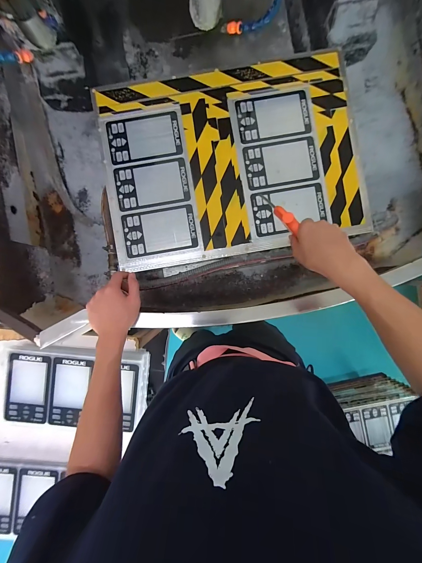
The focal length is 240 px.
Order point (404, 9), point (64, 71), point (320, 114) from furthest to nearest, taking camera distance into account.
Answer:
point (404, 9) > point (64, 71) > point (320, 114)

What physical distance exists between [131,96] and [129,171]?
0.640 ft

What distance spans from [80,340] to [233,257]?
559 mm

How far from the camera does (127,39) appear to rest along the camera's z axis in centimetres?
65.4

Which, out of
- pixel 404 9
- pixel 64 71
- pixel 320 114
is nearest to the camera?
pixel 320 114

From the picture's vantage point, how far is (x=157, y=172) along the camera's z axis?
24.18 inches

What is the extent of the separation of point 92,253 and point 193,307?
394 millimetres

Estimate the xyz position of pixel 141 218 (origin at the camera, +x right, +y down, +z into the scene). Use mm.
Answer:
(-181, -166, 613)

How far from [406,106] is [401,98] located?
3.9cm

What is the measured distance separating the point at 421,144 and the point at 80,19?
1.181 metres

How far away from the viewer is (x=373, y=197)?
32.13 inches

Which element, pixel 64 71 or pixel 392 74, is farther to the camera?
pixel 392 74

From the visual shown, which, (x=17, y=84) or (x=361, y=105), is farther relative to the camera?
(x=361, y=105)

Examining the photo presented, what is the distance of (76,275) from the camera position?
2.580ft

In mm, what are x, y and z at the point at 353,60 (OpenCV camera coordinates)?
(475, -737, 793)

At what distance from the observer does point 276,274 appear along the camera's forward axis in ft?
2.640

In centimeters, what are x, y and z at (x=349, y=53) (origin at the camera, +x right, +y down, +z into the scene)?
(43.9, -72.8, 75.7)

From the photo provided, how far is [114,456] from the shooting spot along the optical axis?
0.385 m

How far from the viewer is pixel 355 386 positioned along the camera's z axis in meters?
1.236

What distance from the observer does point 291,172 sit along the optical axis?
615 millimetres

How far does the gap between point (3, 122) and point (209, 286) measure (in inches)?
27.82

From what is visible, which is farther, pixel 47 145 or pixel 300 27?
pixel 300 27

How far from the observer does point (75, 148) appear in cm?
79.7
